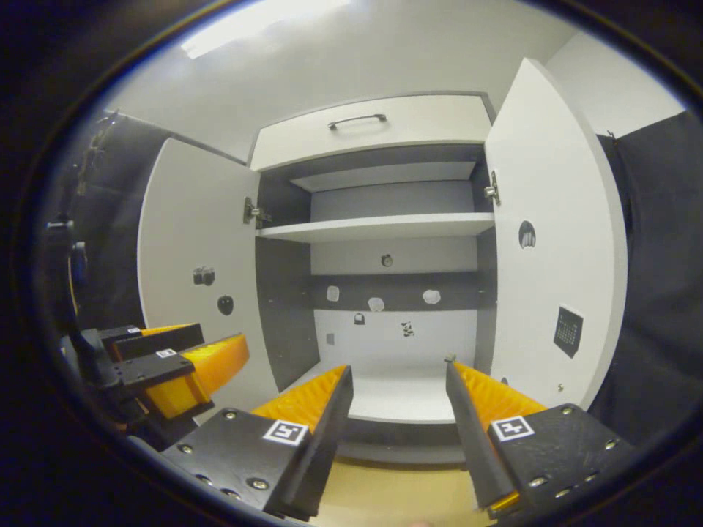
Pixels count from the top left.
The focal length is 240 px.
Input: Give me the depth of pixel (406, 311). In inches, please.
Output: Depth: 21.8in.
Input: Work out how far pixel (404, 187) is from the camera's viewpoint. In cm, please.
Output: Pixel (404, 187) sits about 56.2cm away.
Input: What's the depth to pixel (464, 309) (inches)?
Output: The depth is 20.0in.
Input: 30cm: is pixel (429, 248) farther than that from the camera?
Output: yes
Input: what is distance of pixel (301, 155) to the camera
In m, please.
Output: Pixel (301, 155) sits about 0.392m away.
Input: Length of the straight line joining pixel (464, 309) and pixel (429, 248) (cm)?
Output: Estimated: 19.1cm.
